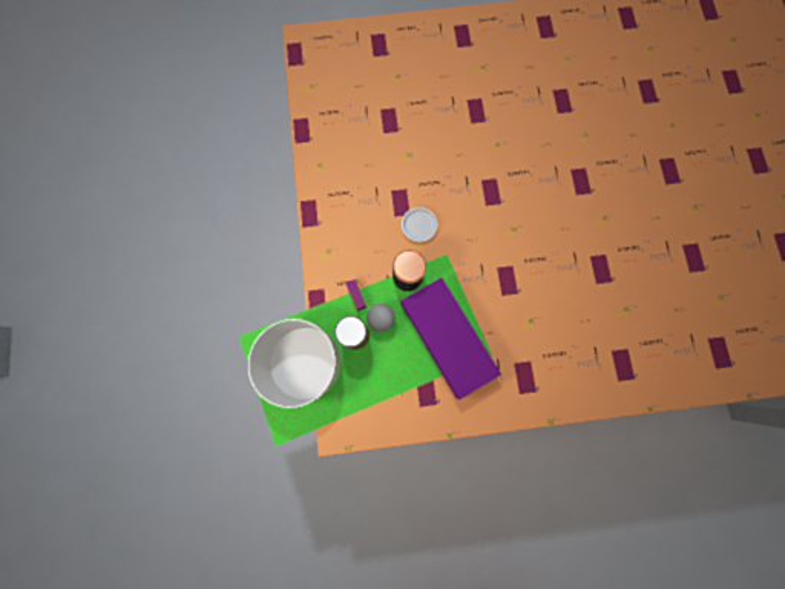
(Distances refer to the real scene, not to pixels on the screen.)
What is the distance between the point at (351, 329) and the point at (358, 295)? 0.128 m.
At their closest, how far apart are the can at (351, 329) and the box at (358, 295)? 0.026 m.
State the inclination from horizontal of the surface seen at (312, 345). 0°.
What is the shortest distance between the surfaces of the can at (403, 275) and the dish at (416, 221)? 0.053 m.
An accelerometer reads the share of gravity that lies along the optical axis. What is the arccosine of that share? 10°.
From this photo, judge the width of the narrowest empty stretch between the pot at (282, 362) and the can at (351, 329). 0.013 m.
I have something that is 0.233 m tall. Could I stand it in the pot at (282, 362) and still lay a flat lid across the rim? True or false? False.
